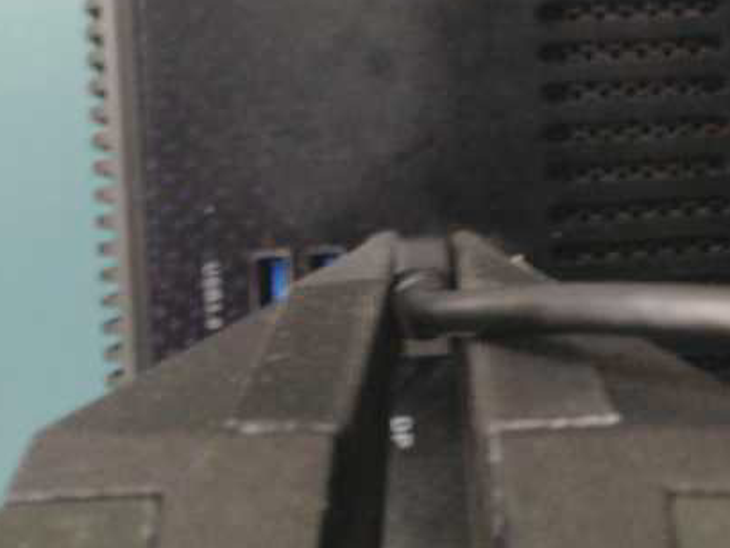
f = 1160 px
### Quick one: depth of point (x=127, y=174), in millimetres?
It's roughly 175 mm from the lens.

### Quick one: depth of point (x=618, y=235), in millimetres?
It's roughly 176 mm from the lens.

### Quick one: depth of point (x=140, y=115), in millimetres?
It's roughly 175 mm from the lens.

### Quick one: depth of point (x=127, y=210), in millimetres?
It's roughly 176 mm from the lens.

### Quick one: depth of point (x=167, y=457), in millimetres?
It's roughly 91 mm from the lens.

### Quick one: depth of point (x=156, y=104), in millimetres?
It's roughly 175 mm from the lens.

